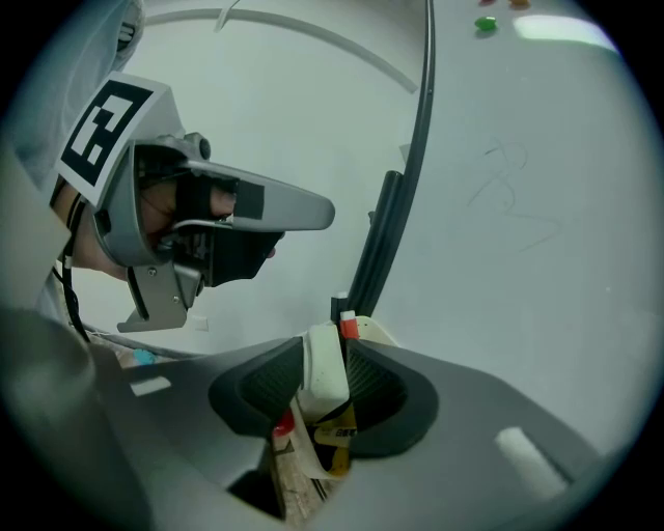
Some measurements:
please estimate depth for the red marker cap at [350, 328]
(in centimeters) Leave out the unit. 13.1
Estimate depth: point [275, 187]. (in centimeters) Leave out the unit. 8.5
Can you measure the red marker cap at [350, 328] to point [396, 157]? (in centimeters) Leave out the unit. 91.2
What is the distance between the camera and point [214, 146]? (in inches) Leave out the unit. 17.9
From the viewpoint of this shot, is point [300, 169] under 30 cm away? No.
